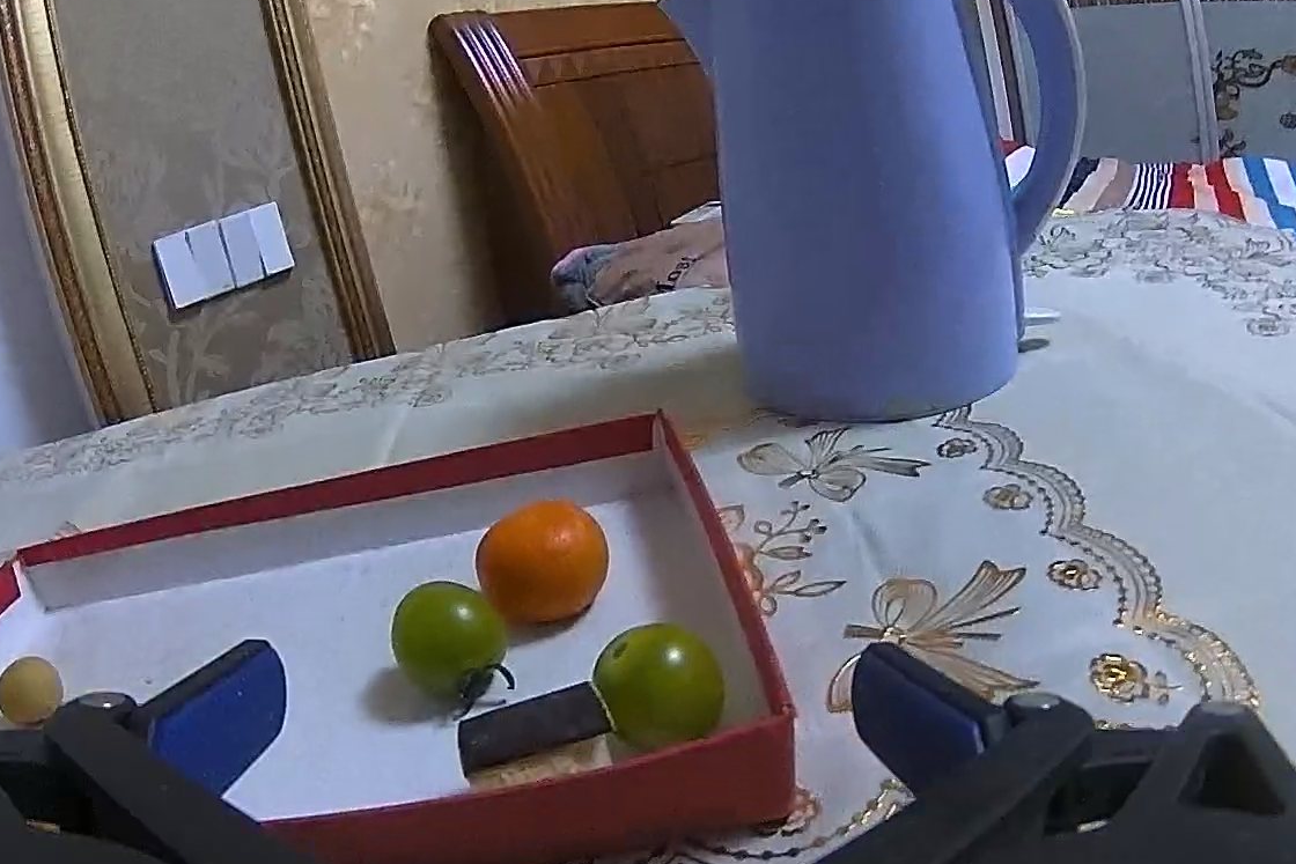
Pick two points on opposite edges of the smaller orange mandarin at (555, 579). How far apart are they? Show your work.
True size ~ 4.1 cm
Endpoints: (510, 512), (580, 617)
Apparent size = sqrt((580 - 510)**2 + (617 - 512)**2) = 126 px
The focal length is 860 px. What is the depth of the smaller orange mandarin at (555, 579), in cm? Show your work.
Depth = focal length * true size / apparent size = 860 * 4.1 / 126 = 28.0 cm
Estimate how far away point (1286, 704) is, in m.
0.158
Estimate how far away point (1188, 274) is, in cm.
46.3
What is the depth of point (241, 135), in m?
0.994
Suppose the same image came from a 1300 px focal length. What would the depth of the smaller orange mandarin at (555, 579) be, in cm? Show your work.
Depth = focal length * true size / apparent size = 1300 * 4.1 / 126 = 42.3 cm
